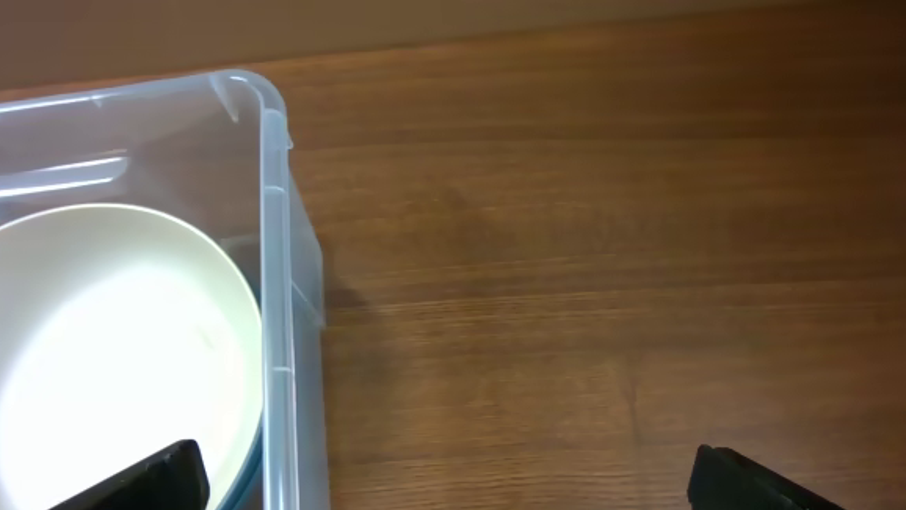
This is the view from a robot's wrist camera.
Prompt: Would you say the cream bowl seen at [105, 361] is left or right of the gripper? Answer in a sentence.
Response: In this image, the cream bowl seen at [105, 361] sits on the gripper's left.

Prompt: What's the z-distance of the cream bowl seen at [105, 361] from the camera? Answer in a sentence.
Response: The camera's distance to the cream bowl seen at [105, 361] comes out to 29.0 centimeters.

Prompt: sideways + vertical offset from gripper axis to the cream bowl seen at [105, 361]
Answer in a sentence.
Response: In the end effector's frame, pointing the fingers straight at the cream bowl seen at [105, 361] calls for a shift of 20.6 centimeters to the left and 9.2 centimeters down.

